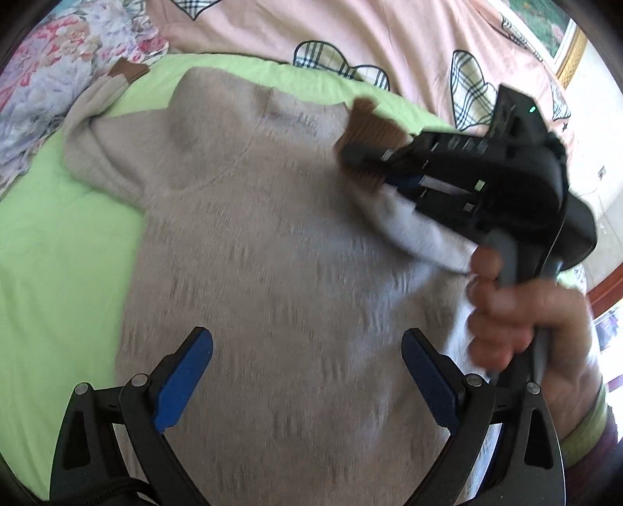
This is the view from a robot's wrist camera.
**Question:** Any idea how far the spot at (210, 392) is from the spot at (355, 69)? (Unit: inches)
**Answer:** 20 inches.

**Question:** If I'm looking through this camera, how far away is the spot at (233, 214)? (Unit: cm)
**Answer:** 19 centimeters.

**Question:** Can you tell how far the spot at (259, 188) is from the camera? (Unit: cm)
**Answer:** 21 centimeters.

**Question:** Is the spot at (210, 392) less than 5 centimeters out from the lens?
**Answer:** No.

